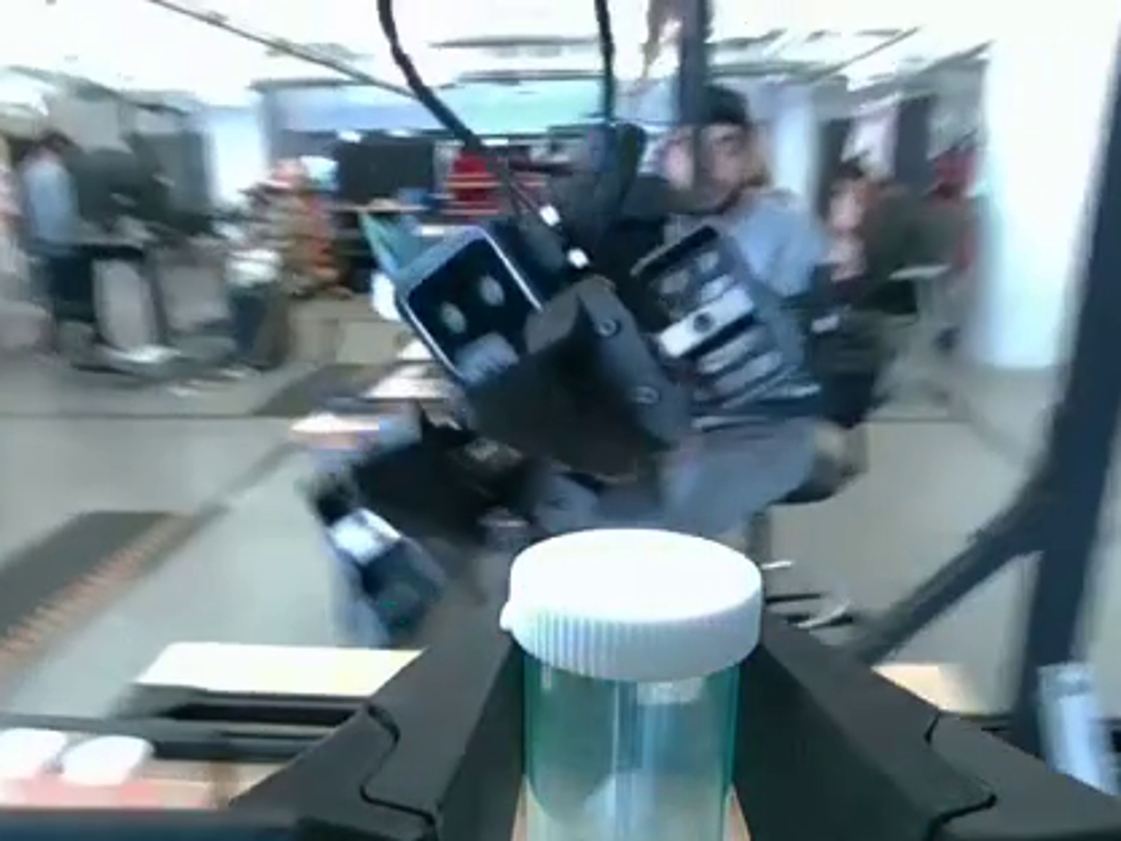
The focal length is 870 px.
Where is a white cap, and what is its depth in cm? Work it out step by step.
Pixel: (633, 608)
Edge pixels: (506, 605), (759, 605)
Size in pixels = 759 - 506 = 253 px
Actual size ≈ 2.7 cm
Depth = focal length · actual size / size in pixels = 870 · 2.7 / 253 = 9.3 cm
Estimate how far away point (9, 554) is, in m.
3.244
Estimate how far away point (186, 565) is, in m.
3.155
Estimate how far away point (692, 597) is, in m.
0.091
